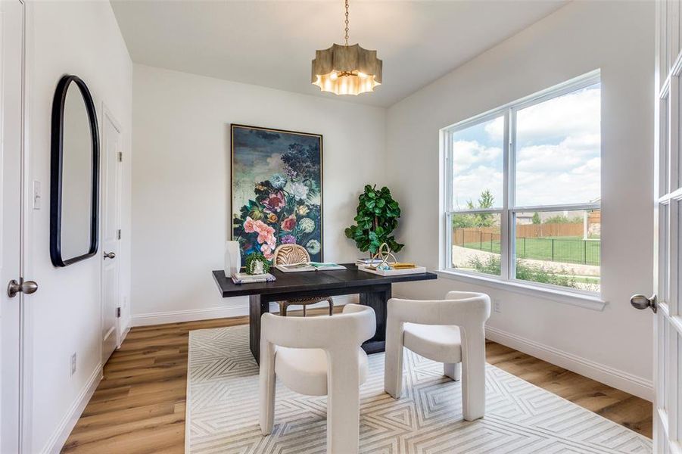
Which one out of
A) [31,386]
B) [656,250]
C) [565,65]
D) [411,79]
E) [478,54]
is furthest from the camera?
[411,79]

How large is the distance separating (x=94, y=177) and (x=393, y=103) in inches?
148

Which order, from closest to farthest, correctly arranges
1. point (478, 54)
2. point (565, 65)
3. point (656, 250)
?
point (656, 250), point (565, 65), point (478, 54)

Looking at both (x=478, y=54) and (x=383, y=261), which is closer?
(x=383, y=261)

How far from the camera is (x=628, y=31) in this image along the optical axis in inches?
85.9

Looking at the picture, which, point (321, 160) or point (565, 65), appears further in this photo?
point (321, 160)

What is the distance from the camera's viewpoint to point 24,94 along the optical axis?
1.30m

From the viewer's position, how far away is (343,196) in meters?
4.61

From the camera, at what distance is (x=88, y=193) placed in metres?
2.05

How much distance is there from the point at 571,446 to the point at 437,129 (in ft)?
10.5

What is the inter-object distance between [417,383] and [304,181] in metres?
2.81

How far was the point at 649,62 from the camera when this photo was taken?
2070mm

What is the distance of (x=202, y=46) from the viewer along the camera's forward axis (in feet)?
10.4

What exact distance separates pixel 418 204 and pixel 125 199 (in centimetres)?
332

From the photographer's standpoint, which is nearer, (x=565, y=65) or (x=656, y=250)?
(x=656, y=250)

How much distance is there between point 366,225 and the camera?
437cm

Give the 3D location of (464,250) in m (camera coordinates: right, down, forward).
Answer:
(1.39, 0.26, 3.67)

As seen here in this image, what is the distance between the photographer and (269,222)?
13.4 feet

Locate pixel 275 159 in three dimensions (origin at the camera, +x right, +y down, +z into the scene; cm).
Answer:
(-82, -85, 410)

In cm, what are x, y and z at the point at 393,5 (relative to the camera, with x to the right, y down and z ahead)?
(42, -174, 256)

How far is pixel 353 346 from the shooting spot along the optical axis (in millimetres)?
1475

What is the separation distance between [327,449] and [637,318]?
7.03 feet

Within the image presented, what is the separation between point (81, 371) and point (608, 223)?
3563 millimetres
